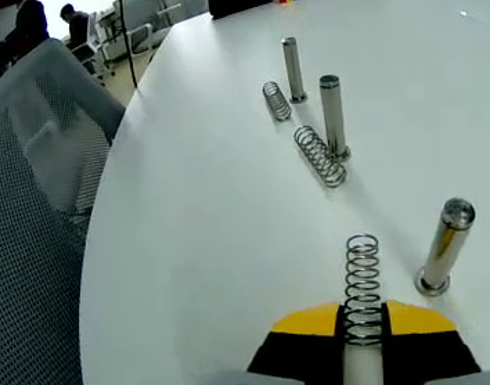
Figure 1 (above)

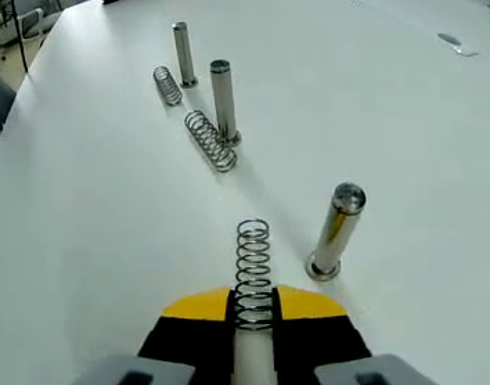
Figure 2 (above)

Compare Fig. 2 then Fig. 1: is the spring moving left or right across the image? right
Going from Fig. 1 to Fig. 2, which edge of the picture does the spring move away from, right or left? right
